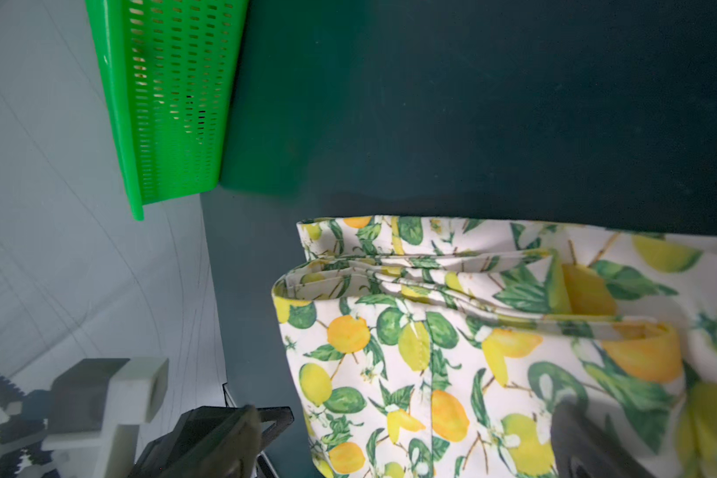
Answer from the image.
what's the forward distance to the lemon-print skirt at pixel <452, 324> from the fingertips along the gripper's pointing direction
~3.4 cm
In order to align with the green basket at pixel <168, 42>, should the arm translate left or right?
left
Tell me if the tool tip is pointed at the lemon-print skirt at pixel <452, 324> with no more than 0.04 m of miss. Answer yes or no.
yes
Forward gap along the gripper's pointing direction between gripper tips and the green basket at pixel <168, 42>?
~23.7 cm
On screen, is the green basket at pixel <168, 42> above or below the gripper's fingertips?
above
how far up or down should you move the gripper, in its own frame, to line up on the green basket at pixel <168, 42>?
12.4 cm up
